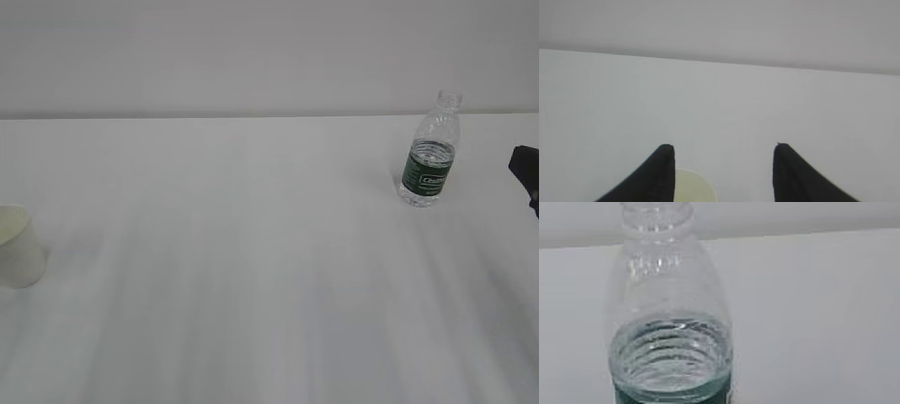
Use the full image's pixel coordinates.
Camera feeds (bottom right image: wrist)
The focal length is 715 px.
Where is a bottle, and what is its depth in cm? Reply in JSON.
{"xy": [671, 367], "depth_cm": 32.8}
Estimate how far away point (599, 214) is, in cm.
59.6
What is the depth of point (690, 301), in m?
0.32
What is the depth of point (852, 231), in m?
0.57
